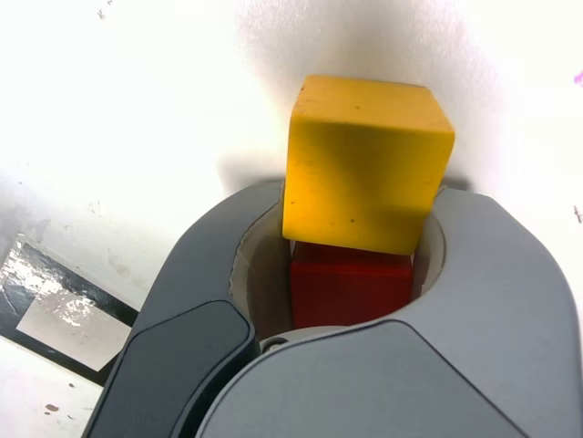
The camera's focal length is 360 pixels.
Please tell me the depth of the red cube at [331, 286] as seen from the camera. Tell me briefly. Maybe 0.113 m.
